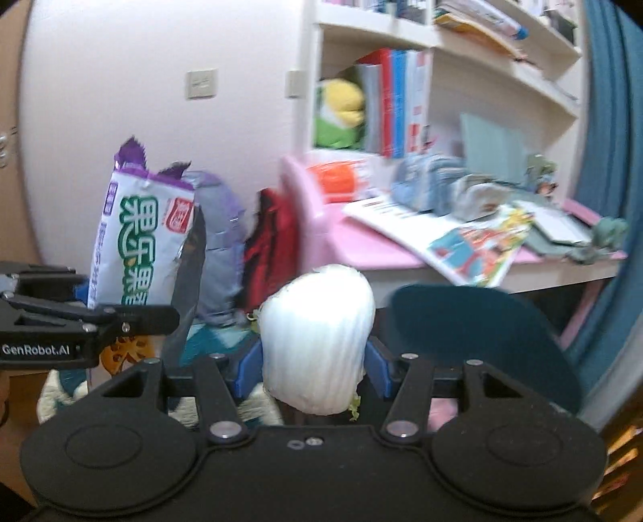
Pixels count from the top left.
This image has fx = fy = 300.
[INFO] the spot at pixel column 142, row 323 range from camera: 13 centimetres
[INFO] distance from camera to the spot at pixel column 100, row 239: 12 centimetres
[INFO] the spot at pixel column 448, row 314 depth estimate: 38 centimetres
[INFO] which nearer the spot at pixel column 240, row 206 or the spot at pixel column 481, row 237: The spot at pixel column 481, row 237
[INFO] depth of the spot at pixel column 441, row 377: 9 centimetres
